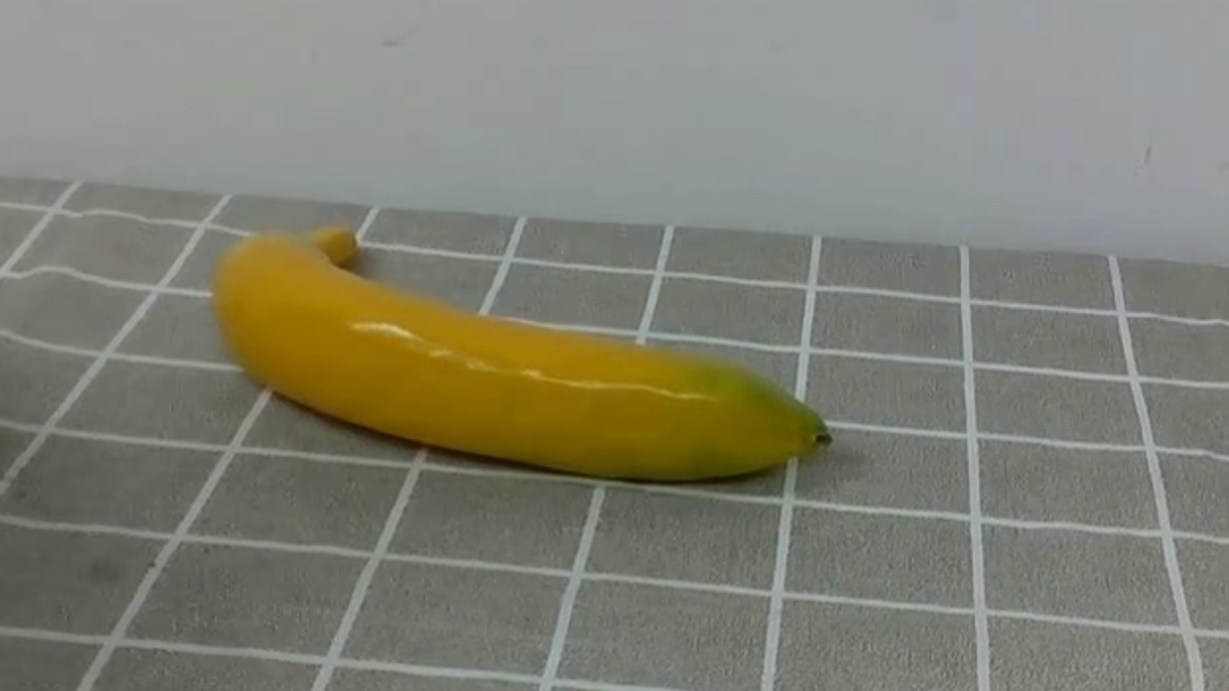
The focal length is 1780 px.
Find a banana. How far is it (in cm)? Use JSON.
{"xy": [503, 378], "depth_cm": 44.0}
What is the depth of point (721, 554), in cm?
42.8
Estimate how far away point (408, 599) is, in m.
0.41
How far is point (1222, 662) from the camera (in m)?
0.40
